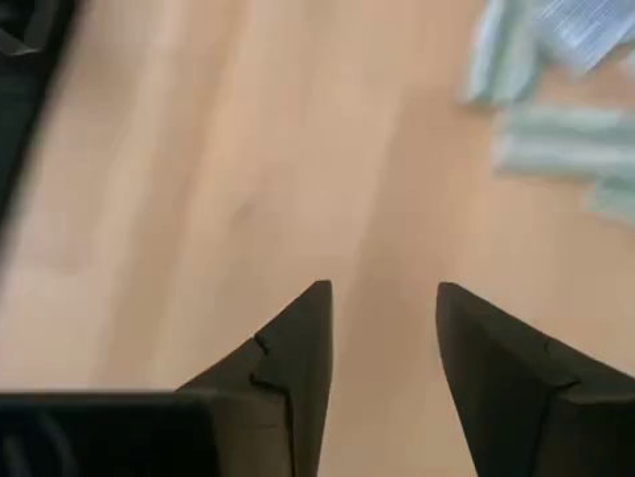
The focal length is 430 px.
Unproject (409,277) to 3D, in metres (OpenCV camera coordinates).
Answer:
(0.045, 0.019, 0.211)

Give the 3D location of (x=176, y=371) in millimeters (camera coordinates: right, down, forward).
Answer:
(-70, 66, 218)

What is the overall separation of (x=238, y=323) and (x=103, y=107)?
14.1 cm

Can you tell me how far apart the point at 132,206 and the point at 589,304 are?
0.23 meters

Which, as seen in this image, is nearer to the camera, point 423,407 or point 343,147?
point 423,407

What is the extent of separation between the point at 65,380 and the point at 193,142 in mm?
139

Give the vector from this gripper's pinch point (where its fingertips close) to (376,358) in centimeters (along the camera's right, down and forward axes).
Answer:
(1.2, 3.9, 9.9)

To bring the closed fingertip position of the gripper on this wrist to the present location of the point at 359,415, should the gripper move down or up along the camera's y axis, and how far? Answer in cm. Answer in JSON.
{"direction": "down", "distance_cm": 6.5}

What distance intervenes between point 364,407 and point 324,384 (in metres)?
0.12

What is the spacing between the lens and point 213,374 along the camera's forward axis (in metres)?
0.07

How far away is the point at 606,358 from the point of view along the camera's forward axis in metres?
0.20

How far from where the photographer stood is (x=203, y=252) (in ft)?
0.74

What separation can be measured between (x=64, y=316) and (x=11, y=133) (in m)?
0.10

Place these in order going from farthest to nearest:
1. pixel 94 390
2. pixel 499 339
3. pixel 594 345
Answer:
pixel 94 390, pixel 594 345, pixel 499 339

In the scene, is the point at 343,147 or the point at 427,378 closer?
the point at 427,378

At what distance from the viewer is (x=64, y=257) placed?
0.766 ft

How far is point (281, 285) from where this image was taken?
8.57 inches

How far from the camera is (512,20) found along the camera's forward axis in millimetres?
223

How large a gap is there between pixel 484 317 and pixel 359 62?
0.18m

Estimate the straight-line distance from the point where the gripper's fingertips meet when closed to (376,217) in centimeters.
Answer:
11.3

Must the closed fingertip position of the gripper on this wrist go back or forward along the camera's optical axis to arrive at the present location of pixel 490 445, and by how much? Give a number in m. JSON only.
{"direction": "back", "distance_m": 0.033}

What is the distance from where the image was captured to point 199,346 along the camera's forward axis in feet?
0.72

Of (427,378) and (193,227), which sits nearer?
(427,378)

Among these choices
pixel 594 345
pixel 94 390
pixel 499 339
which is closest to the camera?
pixel 499 339

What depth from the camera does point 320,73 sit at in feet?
0.76

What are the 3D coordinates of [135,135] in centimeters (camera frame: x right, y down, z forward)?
(-9.8, -5.5, 23.9)

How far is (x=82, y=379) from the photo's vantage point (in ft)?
0.73
